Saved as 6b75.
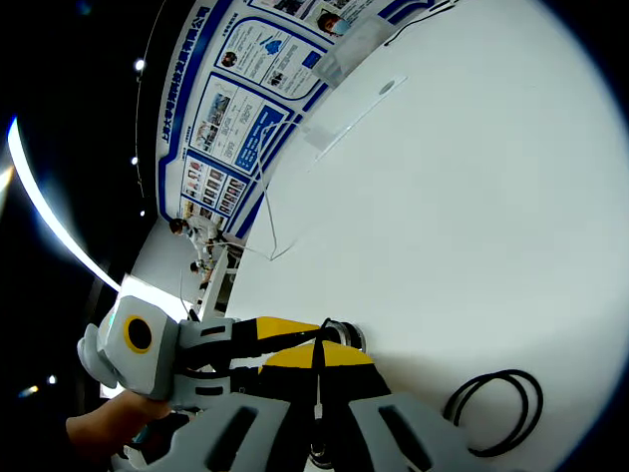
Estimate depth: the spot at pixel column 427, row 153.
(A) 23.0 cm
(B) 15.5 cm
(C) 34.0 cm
(B)
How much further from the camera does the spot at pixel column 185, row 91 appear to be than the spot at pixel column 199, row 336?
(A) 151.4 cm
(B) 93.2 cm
(A)
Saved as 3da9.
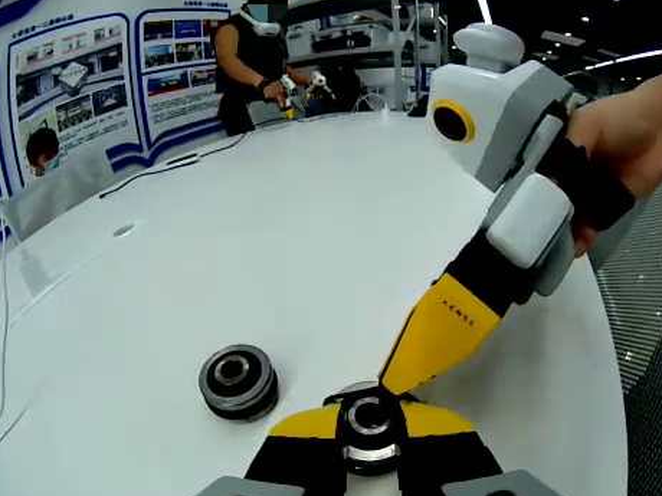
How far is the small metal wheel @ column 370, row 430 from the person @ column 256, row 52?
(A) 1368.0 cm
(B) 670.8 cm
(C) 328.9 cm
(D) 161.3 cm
(D)
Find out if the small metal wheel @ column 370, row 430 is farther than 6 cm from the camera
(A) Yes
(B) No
(A)
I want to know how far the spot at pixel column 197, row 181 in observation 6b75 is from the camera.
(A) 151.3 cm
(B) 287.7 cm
(B)
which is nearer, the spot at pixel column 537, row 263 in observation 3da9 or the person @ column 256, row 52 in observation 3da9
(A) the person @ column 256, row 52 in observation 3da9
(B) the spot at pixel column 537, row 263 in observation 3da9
(B)
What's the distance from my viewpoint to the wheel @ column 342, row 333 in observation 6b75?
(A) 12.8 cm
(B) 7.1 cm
(A)
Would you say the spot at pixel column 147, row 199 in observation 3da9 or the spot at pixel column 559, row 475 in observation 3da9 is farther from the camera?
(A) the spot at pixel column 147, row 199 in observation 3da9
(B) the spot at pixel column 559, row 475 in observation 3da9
(A)
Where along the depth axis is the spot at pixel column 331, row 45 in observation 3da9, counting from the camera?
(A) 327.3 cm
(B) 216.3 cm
(B)
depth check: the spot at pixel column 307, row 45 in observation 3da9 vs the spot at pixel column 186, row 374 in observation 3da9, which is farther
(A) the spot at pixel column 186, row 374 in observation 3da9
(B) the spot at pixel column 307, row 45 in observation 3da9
(B)
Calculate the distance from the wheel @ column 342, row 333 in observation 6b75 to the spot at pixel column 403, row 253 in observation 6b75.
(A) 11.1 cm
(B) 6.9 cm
(B)
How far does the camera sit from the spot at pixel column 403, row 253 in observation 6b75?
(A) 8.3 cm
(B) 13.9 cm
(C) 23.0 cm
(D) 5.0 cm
(B)
